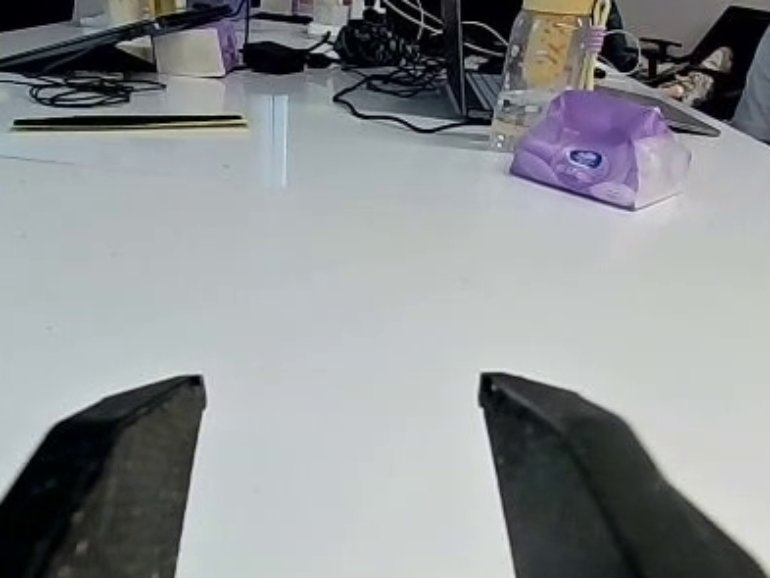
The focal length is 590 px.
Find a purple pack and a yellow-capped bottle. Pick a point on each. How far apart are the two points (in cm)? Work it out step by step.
Purple pack: pixel (602, 149), depth ≈ 49.4 cm
Yellow-capped bottle: pixel (555, 36), depth ≈ 55.1 cm
Offset across the image ≈ 12.7 cm
Depth offset = 55.1 − 49.4 = 5.7 cm
Total distance = √(offset across the image² + depth offset²) = √(12.7² + 5.7²) = 13.9 cm
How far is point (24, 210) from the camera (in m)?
0.383
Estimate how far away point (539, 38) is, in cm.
55.8
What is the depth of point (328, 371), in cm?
26.6
